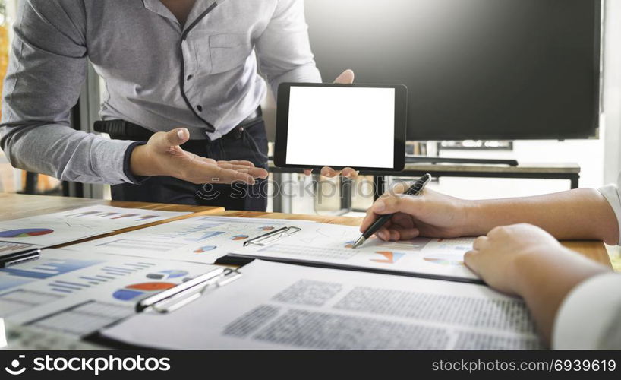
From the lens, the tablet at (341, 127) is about eighty-three centimetres away.
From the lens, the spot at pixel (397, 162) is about eighty-one centimetres away.
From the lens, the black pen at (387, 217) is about sixty-six centimetres away.
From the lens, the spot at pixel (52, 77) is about eighty-eight centimetres away.
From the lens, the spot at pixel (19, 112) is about eighty-seven centimetres away.
